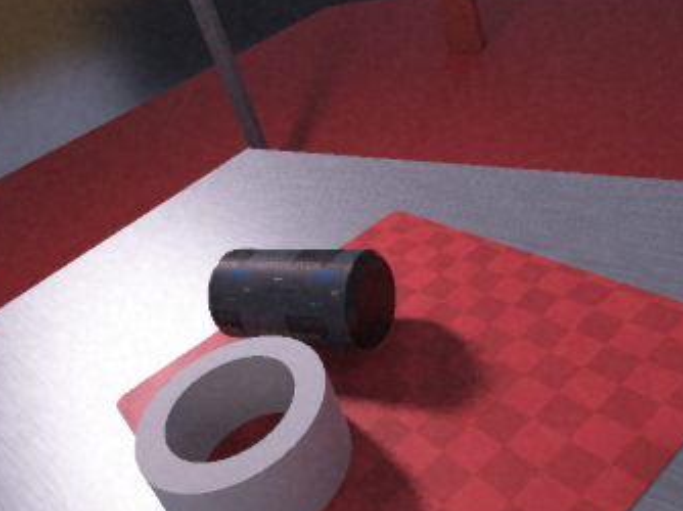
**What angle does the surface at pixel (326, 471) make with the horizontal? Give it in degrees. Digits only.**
90

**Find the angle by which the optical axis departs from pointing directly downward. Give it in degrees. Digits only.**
60

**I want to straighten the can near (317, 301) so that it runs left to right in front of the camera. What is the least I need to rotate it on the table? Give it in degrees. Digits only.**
26

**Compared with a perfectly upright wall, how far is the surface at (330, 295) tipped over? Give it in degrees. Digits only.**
43

